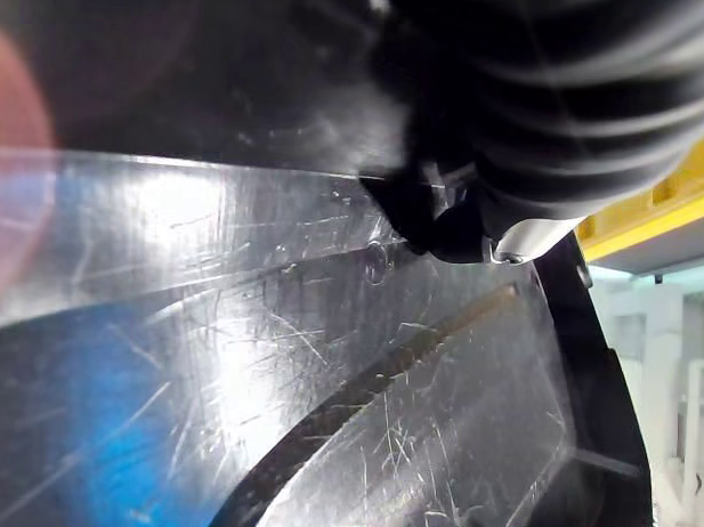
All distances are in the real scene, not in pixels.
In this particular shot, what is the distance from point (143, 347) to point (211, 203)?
1.40 inches

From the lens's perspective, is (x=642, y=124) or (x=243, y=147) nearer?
(x=642, y=124)

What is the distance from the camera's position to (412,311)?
0.388ft

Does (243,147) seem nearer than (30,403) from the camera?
No

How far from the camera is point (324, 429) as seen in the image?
3.64 inches

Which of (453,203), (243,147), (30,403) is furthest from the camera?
(453,203)

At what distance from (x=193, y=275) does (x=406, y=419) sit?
7.4cm

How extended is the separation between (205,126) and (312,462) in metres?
0.087

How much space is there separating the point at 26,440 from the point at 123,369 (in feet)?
0.058

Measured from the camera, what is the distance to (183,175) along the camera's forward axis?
0.081 m

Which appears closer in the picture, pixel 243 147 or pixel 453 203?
pixel 243 147

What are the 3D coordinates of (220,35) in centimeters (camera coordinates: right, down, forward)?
(-2.3, -4.0, 6.2)

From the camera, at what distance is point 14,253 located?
6.2 centimetres

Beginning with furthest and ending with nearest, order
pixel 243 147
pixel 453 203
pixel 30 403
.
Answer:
1. pixel 453 203
2. pixel 243 147
3. pixel 30 403

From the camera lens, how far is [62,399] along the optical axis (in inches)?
2.50

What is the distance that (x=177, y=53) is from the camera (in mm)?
63

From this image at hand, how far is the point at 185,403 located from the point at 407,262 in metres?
0.078

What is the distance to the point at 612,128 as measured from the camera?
6.4 cm

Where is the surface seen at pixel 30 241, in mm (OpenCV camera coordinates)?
(-59, -4, 63)

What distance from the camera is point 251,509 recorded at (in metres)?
0.081

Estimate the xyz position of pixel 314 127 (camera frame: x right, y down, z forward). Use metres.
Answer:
(-0.010, -0.034, 0.087)

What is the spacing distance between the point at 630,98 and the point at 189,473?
0.113 meters

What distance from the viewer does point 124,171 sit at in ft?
0.244
